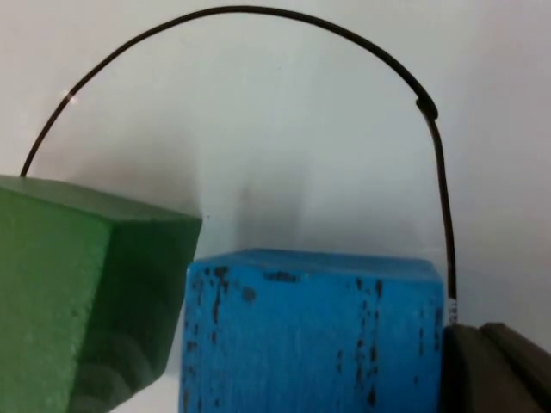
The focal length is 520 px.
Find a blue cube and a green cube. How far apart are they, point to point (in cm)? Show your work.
Blue cube: at (314, 330), depth ≈ 9.8 cm
Green cube: at (82, 293), depth ≈ 11.1 cm
Difference across the image ≈ 4.8 cm
Depth difference = 11.1 - 9.8 = 1.3 cm
Distance = √(difference across the image² + depth difference²) = √(4.8² + 1.3²) = 5.0 cm
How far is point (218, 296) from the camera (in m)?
0.102
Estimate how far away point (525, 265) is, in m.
0.136
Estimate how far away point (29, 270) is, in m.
0.113
